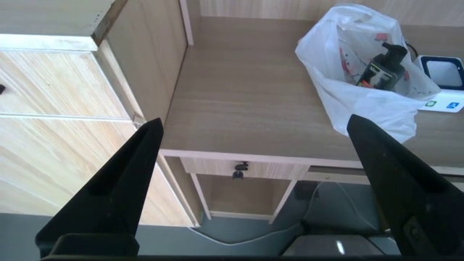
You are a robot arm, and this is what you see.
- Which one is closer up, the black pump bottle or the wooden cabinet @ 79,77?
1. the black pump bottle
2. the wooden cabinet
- 2
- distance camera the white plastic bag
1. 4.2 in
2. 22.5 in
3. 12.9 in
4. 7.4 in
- 2
